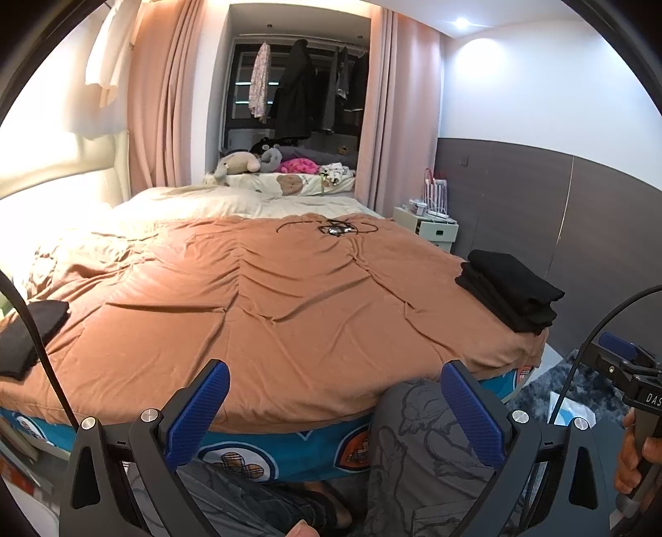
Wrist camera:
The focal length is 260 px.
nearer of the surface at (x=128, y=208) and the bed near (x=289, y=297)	the bed near (x=289, y=297)
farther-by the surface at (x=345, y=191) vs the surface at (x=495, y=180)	0.53 meters
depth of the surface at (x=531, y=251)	1.25 meters
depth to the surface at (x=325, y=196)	1.94 meters
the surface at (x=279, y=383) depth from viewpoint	0.38 meters
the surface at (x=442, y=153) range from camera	1.86 meters
